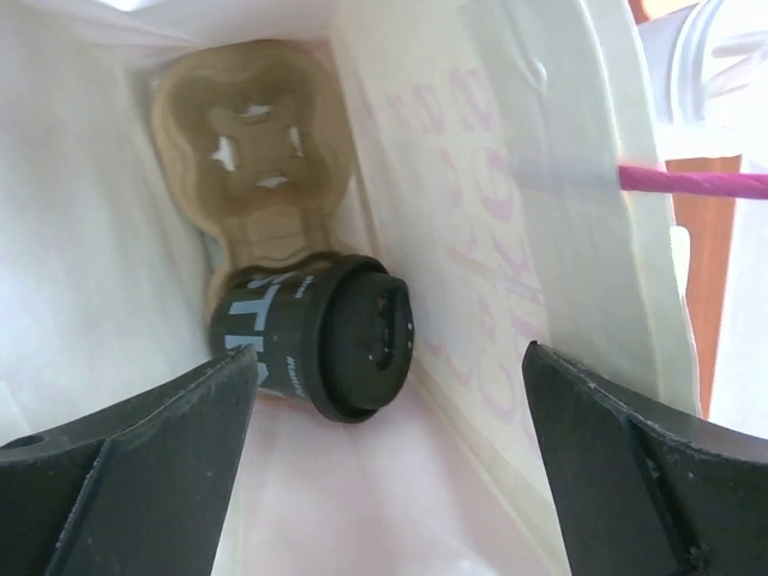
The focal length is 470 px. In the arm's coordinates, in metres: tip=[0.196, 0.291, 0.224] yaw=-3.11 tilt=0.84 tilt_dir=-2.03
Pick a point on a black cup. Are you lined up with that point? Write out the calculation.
Black cup: pixel (327, 323)
Spot straight below the gripper: (317, 314)
Gap right in the image ≈ 0.006 m
Gap up in the image ≈ -0.005 m
Image right, in the arm's axes = (cos(yaw), sin(yaw)) = (cos(-3.11), sin(-3.11)) = (-1.000, -0.032)
Image up, in the arm's axes = (-sin(yaw), cos(yaw)) = (0.032, -1.000)
Move = gap right * image right + gap up * image up = 0.006 * (-1.000, -0.032) + (-0.005) * (0.032, -1.000) = (-0.006, 0.005) m
Goal = tip + move = (0.196, 0.291) + (-0.006, 0.005) = (0.190, 0.296) m
Length of the move = sqrt((-0.006)^2 + 0.005^2) = 0.008 m
Lined up (within 0.02 m)? 0.008 < 0.02, so yes
